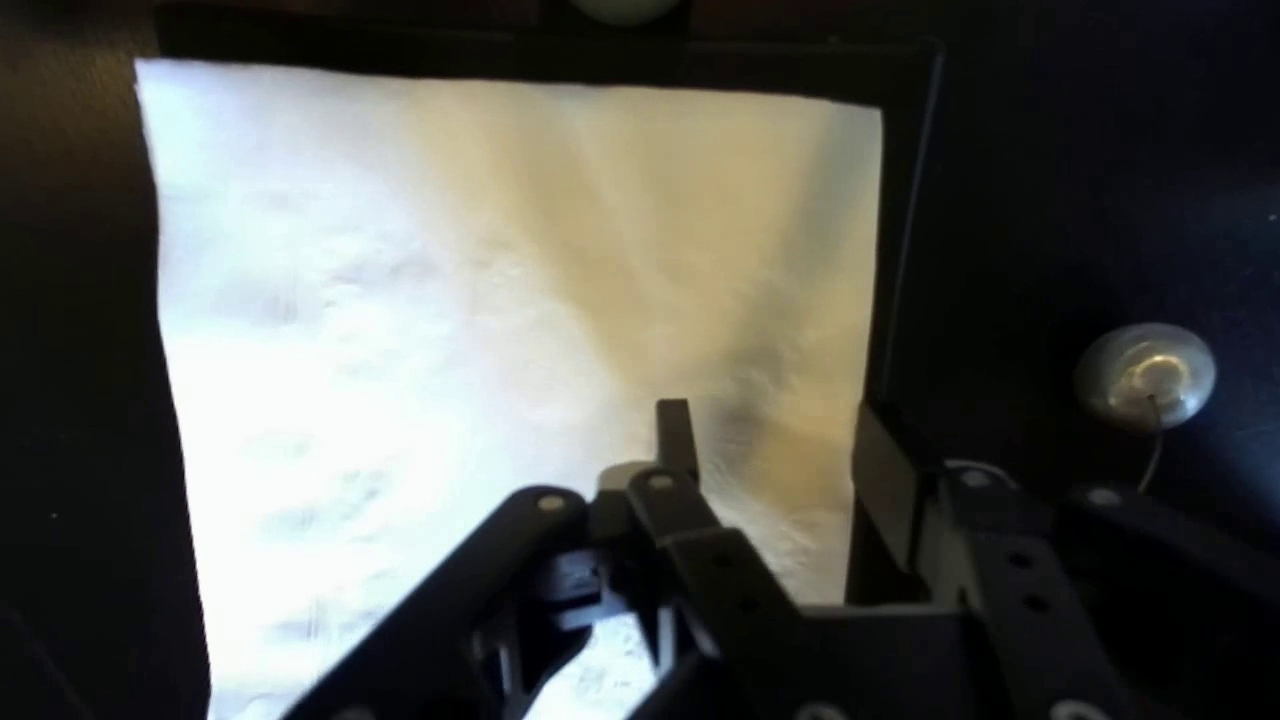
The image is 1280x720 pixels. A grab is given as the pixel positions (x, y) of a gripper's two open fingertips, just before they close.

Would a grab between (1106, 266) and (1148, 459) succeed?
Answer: Yes

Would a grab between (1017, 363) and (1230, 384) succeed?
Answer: Yes

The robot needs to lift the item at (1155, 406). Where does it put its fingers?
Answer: [[1080, 442], [1174, 292]]

